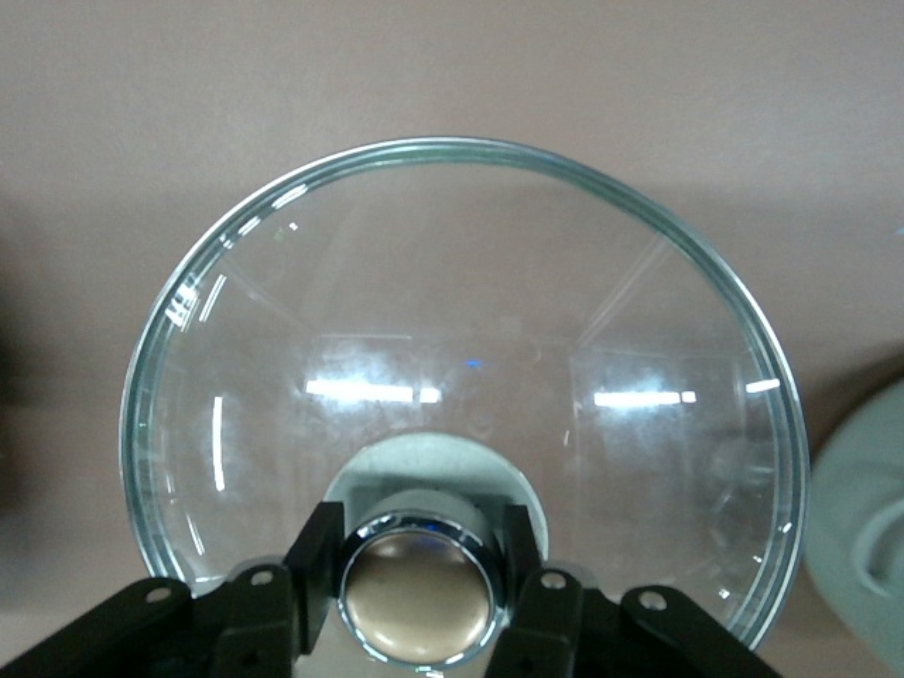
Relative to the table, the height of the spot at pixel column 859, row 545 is 11 cm.
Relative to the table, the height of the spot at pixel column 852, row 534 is 10 cm.
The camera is 40 cm above the table.
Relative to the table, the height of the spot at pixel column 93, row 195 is 0 cm.
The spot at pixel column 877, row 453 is 7 cm above the table.
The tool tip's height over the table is 26 cm.
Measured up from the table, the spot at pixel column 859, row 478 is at 8 cm.
